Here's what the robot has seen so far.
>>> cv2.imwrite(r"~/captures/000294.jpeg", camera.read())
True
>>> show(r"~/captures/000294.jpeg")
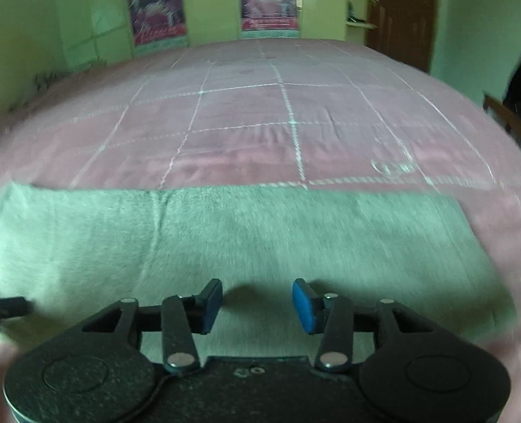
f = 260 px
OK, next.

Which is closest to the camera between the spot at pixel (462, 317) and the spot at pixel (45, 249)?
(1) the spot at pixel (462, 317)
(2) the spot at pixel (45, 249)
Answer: (1) the spot at pixel (462, 317)
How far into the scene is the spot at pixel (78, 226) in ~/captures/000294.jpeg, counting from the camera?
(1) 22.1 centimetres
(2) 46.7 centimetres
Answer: (1) 22.1 centimetres
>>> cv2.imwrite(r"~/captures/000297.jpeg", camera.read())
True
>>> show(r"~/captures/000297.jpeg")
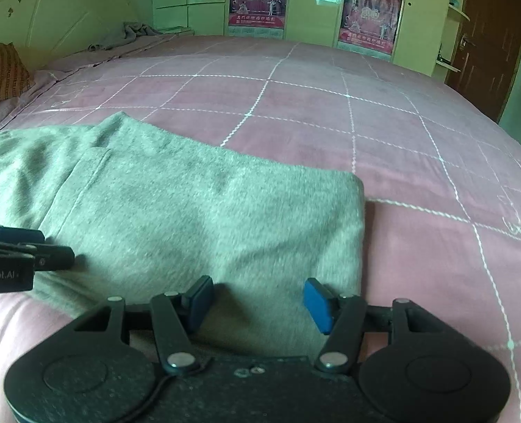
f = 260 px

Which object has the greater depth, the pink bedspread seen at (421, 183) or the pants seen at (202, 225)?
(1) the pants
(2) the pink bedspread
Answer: (2) the pink bedspread
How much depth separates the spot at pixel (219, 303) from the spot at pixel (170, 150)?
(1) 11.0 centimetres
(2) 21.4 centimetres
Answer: (1) 11.0 centimetres
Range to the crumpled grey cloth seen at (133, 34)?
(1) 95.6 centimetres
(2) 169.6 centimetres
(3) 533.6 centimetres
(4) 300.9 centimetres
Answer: (1) 95.6 centimetres
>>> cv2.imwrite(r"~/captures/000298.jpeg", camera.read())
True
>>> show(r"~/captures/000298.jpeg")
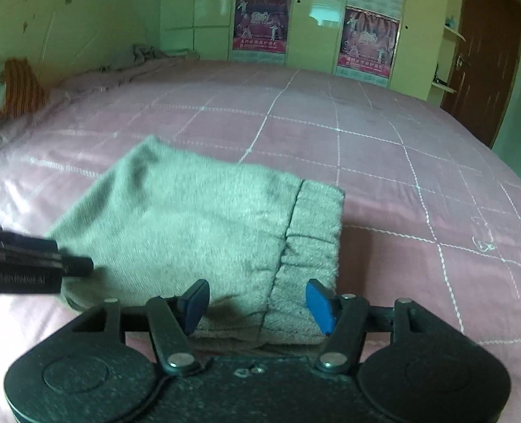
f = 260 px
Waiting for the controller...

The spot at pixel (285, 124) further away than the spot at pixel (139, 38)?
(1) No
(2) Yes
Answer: (1) No
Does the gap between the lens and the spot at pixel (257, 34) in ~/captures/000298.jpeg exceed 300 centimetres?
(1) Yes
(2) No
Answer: (2) No
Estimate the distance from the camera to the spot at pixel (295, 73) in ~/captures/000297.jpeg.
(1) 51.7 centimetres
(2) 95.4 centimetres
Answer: (1) 51.7 centimetres
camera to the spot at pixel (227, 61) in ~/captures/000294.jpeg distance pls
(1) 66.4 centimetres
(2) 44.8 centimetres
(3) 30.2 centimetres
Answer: (1) 66.4 centimetres
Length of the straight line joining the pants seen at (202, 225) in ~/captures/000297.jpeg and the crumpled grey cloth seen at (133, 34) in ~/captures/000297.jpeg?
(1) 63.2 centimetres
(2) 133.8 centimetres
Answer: (2) 133.8 centimetres
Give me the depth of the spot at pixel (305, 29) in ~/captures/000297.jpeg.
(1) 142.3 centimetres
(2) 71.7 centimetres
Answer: (1) 142.3 centimetres
